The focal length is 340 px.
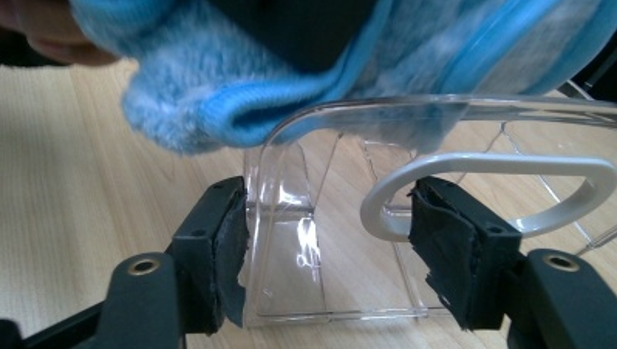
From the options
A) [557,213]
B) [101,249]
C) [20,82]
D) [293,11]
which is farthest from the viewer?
[20,82]

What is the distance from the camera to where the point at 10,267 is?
0.176 m

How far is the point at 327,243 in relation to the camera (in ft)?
0.721

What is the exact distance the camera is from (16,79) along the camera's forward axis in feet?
0.911

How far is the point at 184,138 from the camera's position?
8.8cm

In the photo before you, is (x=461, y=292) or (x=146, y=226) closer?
(x=461, y=292)

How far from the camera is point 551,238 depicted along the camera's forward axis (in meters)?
0.261

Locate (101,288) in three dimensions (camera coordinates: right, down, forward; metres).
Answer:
(-0.111, 0.061, 0.177)

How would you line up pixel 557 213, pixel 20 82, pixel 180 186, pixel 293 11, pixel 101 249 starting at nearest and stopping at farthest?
1. pixel 293 11
2. pixel 557 213
3. pixel 101 249
4. pixel 180 186
5. pixel 20 82

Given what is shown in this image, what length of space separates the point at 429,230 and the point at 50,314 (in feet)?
0.612

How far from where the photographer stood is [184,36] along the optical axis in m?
0.081

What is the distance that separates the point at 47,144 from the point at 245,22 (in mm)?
239

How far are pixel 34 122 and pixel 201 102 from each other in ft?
0.809

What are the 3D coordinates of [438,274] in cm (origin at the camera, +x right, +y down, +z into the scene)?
(3.2, 2.5, 8.4)

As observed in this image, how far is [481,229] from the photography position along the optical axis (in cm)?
7.0

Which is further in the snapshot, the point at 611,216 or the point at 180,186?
the point at 611,216

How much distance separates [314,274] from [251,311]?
4.3 centimetres

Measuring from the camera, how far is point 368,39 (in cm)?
7.9

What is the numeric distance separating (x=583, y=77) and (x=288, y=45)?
2349mm

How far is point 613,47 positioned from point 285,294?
2.236 meters

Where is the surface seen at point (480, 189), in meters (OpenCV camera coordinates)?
(0.144, 0.012, 0.283)

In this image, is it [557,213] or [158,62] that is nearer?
[158,62]

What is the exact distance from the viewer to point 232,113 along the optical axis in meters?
0.081
